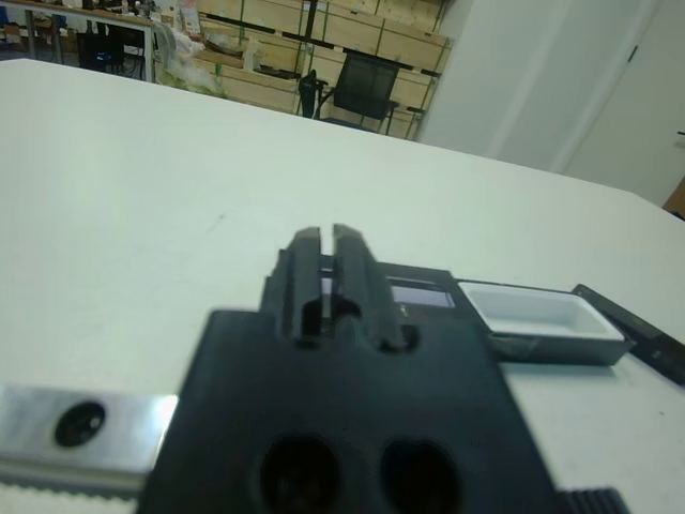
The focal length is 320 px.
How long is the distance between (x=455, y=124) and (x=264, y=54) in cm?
172.7

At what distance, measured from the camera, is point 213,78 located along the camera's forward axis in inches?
97.04

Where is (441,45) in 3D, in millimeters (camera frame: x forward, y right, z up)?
(2563, 959, 1737)

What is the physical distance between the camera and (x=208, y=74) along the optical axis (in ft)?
7.949

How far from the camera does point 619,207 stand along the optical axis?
2.001ft

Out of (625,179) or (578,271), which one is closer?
(578,271)

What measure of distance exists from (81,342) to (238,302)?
0.229 ft

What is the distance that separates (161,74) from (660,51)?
12.085 ft

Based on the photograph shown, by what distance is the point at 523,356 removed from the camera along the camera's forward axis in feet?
0.573

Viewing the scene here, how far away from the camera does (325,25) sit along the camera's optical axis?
2.495 metres

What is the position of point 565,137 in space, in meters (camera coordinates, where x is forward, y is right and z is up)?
(2.547, 1.966, 0.984)

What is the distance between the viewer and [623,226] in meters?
0.501

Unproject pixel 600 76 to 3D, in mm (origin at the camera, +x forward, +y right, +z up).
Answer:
(2340, 2111, 1387)

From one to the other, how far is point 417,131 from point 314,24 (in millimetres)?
1200

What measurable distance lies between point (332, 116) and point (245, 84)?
0.743 metres

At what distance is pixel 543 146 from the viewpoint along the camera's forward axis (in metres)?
2.574

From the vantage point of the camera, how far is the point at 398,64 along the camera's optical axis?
102.15 inches

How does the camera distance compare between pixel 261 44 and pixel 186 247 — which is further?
pixel 261 44

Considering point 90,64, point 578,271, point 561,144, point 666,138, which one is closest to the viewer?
point 578,271

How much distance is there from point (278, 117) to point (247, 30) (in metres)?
2.676

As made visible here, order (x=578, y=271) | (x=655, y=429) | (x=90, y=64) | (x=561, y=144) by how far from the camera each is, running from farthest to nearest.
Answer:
(x=90, y=64)
(x=561, y=144)
(x=578, y=271)
(x=655, y=429)

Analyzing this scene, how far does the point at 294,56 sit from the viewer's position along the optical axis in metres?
2.727

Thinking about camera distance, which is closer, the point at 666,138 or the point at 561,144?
the point at 666,138
